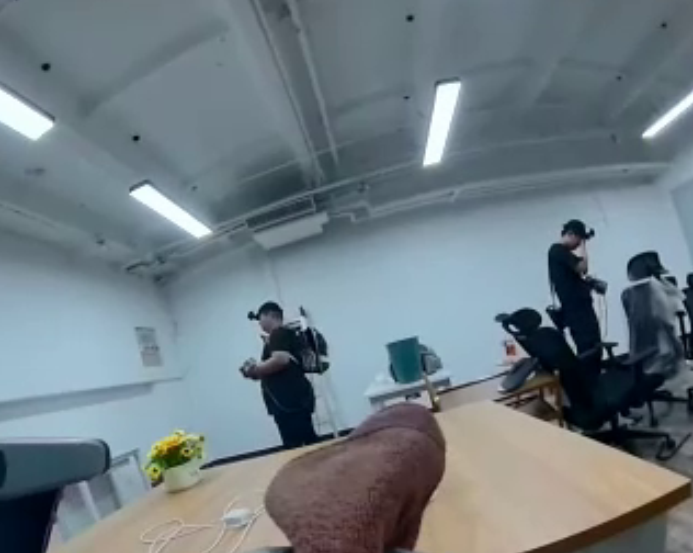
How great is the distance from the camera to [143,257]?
3.952 meters

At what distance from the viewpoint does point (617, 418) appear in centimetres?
157.6

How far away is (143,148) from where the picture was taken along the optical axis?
2.986 meters

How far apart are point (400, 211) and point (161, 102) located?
3160 mm

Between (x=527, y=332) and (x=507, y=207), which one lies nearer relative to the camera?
(x=527, y=332)

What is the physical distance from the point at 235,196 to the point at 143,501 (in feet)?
12.979

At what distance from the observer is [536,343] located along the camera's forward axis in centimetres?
160.7

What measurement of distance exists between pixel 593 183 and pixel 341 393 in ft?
16.380

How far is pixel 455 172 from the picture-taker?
173.16 inches

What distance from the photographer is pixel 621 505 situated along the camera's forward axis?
24.5 centimetres

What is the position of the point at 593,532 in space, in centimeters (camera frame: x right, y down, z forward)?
(26.8, 24.5, 22.9)

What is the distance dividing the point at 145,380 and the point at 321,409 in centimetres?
231.3

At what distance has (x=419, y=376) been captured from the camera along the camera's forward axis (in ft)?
6.501

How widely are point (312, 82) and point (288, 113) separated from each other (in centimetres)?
33.9

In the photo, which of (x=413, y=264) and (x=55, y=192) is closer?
(x=55, y=192)

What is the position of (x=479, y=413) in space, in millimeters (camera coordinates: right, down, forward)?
(379, 366, 835)

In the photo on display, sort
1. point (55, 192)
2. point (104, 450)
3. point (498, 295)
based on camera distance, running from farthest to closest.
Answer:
point (498, 295) → point (55, 192) → point (104, 450)

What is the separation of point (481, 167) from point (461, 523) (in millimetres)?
4732

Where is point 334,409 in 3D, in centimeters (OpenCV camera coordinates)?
(-16.0, 172.1, 409.5)

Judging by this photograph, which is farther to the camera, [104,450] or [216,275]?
[216,275]

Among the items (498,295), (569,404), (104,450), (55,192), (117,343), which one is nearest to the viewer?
(104,450)

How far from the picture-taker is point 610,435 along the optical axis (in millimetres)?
1536

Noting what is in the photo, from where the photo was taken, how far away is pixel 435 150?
132.85 inches
